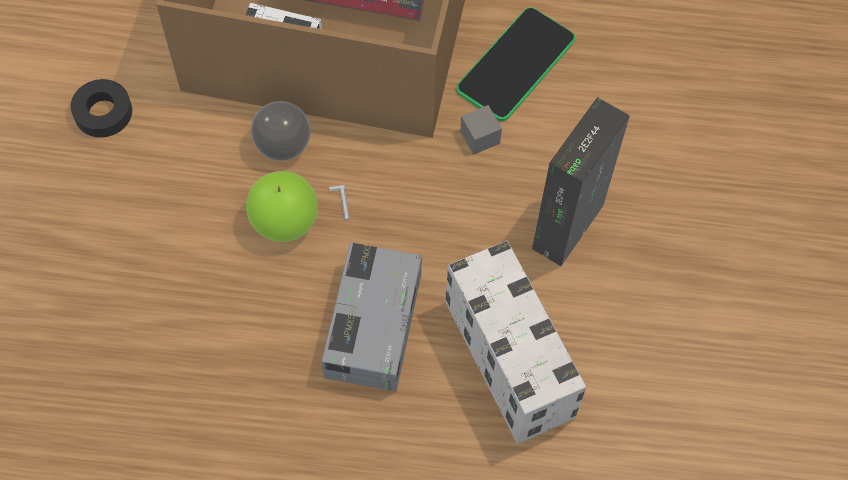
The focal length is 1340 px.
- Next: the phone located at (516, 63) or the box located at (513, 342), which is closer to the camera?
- the box
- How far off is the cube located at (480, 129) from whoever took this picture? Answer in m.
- 1.51 meters
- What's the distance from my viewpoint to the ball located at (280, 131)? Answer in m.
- 1.47 meters
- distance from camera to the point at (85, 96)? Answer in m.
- 1.53 meters
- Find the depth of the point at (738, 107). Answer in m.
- 1.56 meters
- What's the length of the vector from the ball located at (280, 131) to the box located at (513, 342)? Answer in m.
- 0.36 meters
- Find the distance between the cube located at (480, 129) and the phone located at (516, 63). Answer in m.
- 0.12 meters
